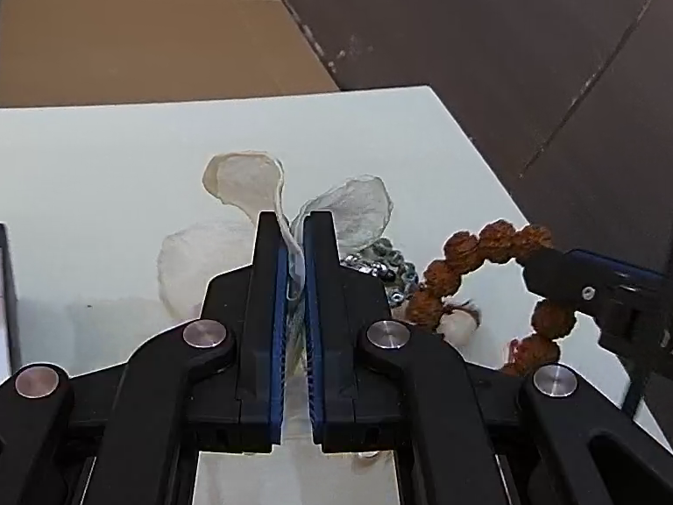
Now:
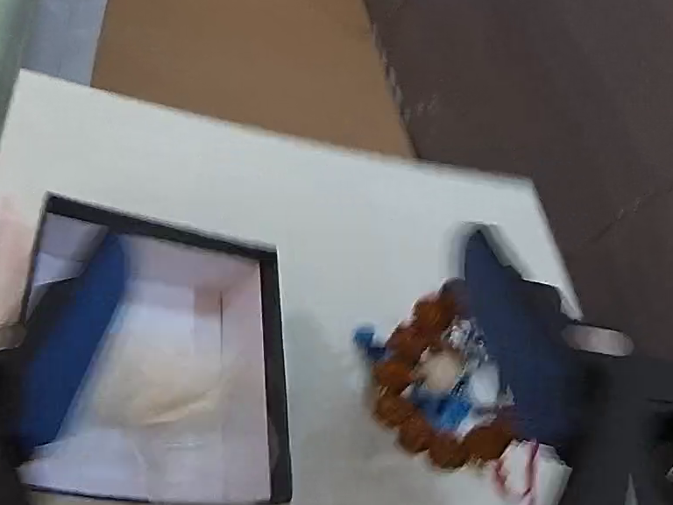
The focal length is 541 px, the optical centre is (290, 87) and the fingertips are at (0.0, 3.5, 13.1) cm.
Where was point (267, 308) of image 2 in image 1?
[4, 296]
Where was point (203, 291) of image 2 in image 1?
out of view
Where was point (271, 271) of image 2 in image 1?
[5, 249]
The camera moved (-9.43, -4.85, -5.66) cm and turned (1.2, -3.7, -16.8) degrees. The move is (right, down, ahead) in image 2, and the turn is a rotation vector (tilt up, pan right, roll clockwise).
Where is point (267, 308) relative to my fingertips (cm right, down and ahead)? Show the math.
In image 1: (4, 296)
Lens distortion: too large to triangulate
Depth ~ 21.6 cm
Right of the camera ~ -1.0 cm
Down from the camera ~ 9.4 cm
From the fingertips = (right, down, depth) - fingertips = (-1.0, 9.4, 21.6) - (0.0, 3.5, 13.1) = (-1.0, 5.9, 8.5) cm
If I closed now, would that point be between the fingertips? no
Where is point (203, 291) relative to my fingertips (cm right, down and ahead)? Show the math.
In image 1: out of view, so can't triangulate
Depth ~ 25.2 cm
Right of the camera ~ -4.3 cm
Down from the camera ~ 10.1 cm
From the fingertips = (right, down, depth) - fingertips = (-4.3, 10.1, 25.2) - (0.0, 3.5, 13.1) = (-4.3, 6.6, 12.1) cm
If I closed now, would that point be between the fingertips? no
